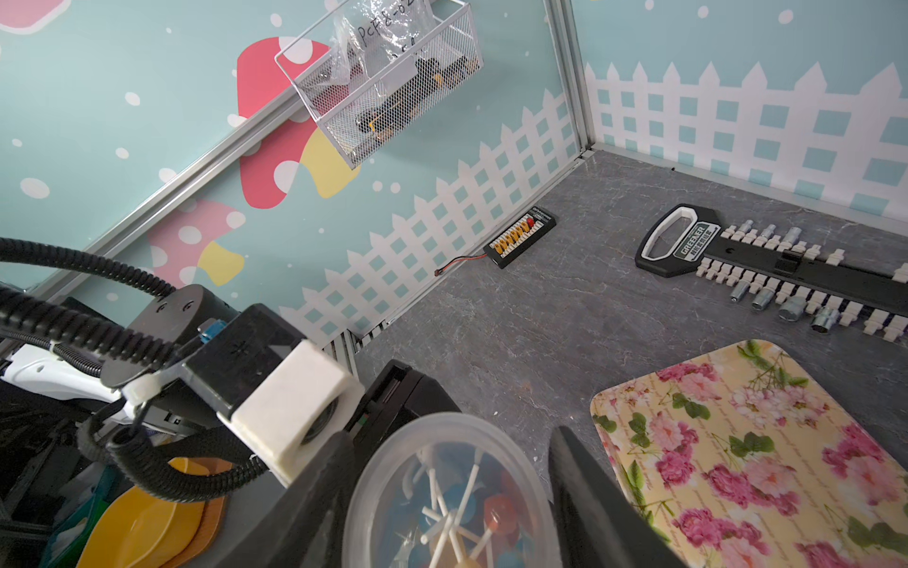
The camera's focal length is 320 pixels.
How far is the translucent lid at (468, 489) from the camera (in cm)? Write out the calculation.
Physical size ≈ 5.2 cm
Endpoints: (354, 489), (543, 489)
Size in the image = 543 − 354 = 189 px
Distance = focal length × physical size / size in the image = 320 × 5.2 / 189 = 8.8 cm
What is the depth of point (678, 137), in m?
0.598
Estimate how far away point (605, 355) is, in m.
0.454
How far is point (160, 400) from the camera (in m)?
0.129
